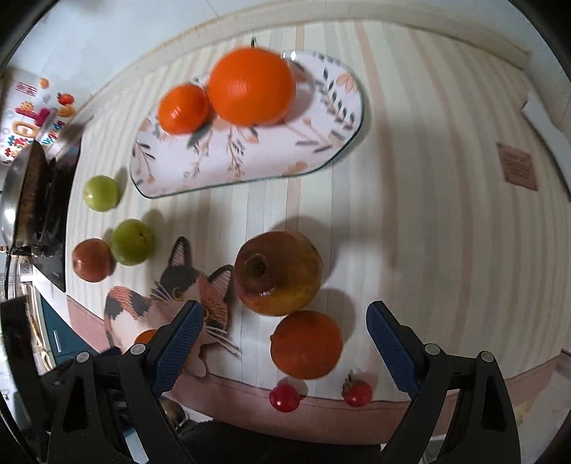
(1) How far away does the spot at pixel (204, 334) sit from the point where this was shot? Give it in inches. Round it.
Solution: Its depth is about 8 inches.
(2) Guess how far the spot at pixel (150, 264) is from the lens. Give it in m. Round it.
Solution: I'd estimate 0.24 metres.
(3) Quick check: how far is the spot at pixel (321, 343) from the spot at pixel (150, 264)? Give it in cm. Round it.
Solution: Best guess: 22 centimetres.
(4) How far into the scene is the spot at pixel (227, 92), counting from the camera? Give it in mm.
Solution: The depth is 136 millimetres.
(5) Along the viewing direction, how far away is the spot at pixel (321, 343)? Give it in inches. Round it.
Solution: Estimated at 6 inches.
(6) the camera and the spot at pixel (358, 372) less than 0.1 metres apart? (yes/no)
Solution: no
